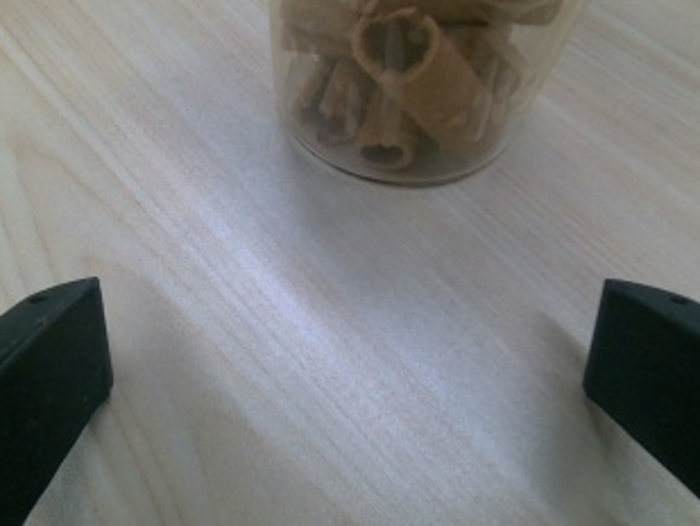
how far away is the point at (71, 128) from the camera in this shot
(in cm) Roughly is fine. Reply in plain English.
The camera is 12 centimeters from the point at (71, 128).

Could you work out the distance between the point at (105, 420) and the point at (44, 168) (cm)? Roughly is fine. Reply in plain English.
Close to 6 centimeters.

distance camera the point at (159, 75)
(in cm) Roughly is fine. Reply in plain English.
I'd say 13 centimeters.

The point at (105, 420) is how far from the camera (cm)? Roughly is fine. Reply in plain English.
Estimated at 9 centimeters.

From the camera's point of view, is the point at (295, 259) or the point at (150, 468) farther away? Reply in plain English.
I'd go with the point at (295, 259).

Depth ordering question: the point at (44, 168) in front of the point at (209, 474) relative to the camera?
No

